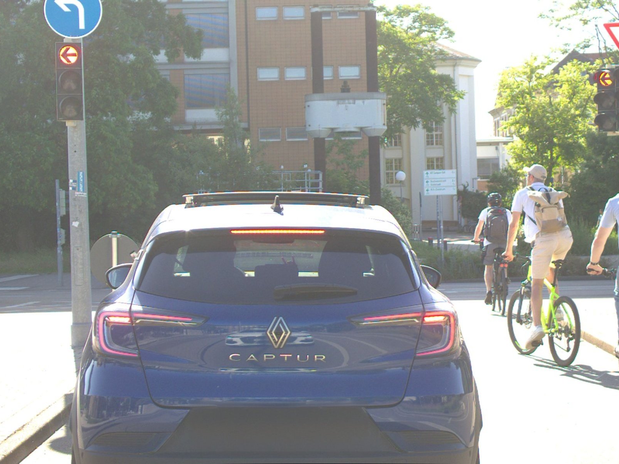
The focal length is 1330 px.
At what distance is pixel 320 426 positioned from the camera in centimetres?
536

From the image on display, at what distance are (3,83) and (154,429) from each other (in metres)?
47.0

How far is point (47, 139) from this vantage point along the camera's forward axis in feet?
168

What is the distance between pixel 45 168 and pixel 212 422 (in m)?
46.9

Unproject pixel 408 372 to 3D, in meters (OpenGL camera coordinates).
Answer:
(0.40, -0.57, -5.40)

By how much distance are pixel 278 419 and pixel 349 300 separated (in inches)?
22.2

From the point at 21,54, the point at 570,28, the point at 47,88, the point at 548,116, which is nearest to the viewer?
the point at 21,54

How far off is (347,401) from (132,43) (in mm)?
51127

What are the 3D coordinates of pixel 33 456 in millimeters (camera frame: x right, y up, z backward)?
(-1671, -1352, -8046)

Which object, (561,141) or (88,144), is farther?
(561,141)

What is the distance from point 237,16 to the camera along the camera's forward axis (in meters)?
79.7

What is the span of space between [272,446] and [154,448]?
48 cm

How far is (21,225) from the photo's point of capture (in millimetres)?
63584

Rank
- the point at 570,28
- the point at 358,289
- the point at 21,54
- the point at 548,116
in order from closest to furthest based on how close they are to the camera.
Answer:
1. the point at 358,289
2. the point at 21,54
3. the point at 570,28
4. the point at 548,116

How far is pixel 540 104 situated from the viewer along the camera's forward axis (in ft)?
257

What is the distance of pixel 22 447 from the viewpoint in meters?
8.02

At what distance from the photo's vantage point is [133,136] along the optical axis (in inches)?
2096

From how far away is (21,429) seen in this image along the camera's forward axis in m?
8.69

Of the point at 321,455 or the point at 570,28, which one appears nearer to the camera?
the point at 321,455

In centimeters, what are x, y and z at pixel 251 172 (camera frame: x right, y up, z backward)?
(-178, 182, -4103)

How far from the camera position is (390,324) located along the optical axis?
17.9 feet

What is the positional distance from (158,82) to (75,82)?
1074cm
